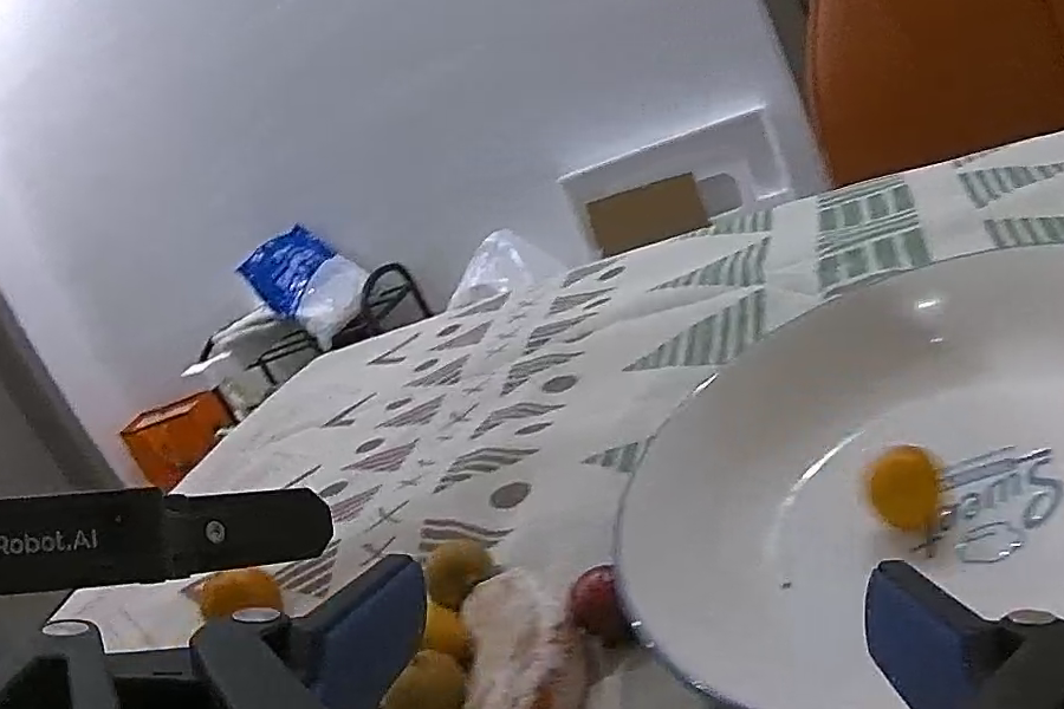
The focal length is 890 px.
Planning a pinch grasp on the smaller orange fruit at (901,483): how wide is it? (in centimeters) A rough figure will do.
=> About 2 centimeters across.
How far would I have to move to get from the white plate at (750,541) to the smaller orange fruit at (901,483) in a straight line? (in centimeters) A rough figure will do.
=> Looks like 5 centimeters.
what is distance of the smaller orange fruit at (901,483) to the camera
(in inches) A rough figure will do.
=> Approximately 9 inches.
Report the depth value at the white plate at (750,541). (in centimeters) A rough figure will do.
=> Its depth is about 27 centimeters.
